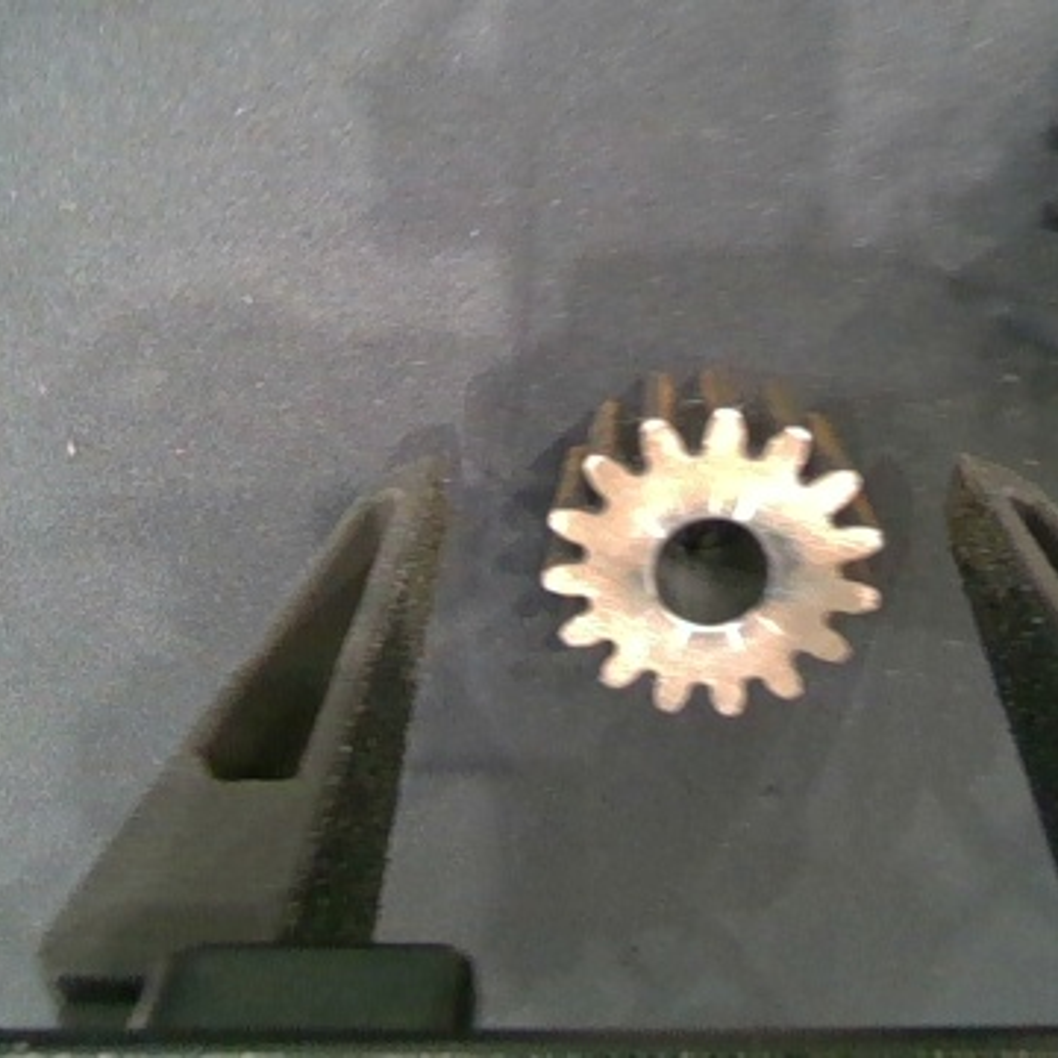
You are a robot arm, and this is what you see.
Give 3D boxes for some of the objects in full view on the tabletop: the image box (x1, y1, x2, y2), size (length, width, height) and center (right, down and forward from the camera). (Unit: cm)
- metal gear: [541, 373, 882, 717], [3.8, 3.8, 2.9], [2.3, -0.1, 12.4] cm

